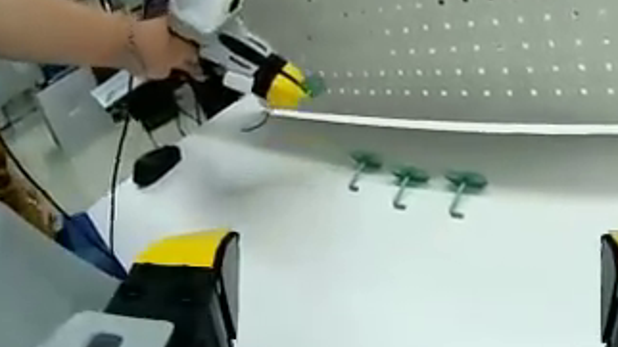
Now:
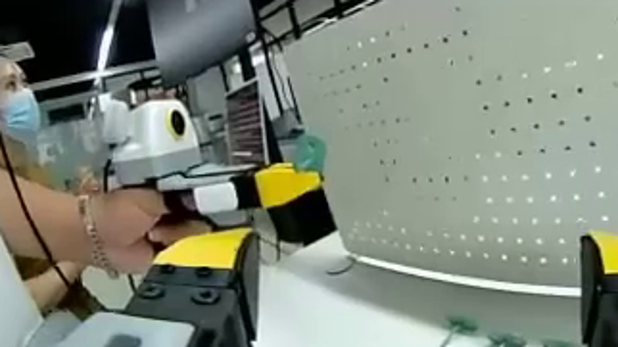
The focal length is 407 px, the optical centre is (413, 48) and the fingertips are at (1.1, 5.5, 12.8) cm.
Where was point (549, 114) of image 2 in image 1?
out of view
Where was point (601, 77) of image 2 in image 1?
out of view
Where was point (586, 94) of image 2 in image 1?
out of view
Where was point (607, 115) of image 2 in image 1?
out of view
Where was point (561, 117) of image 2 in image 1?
out of view
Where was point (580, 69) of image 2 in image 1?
out of view
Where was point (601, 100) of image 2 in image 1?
out of view
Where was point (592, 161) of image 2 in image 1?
[489, 14]
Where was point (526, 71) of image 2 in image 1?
out of view
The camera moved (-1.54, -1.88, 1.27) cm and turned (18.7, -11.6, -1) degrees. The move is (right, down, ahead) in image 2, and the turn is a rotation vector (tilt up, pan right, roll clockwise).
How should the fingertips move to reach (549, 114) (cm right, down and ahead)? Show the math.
Match in image 1: out of view, so can't triangulate
Depth by eye: about 35.9 cm
Right of the camera: about 12.6 cm
Down from the camera: about 6.1 cm
From the fingertips = (right, down, depth) - fingertips = (12.6, 6.1, 35.9) - (1.1, 5.5, 12.8) = (11.5, 0.6, 23.1) cm
Between the fingers? no
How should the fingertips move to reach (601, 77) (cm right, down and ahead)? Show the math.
Match in image 1: out of view, so can't triangulate
Depth by eye: about 32.2 cm
Right of the camera: about 16.1 cm
Down from the camera: about 2.5 cm
From the fingertips = (right, down, depth) - fingertips = (16.1, 2.5, 32.2) - (1.1, 5.5, 12.8) = (15.0, -3.0, 19.4) cm
Between the fingers? no
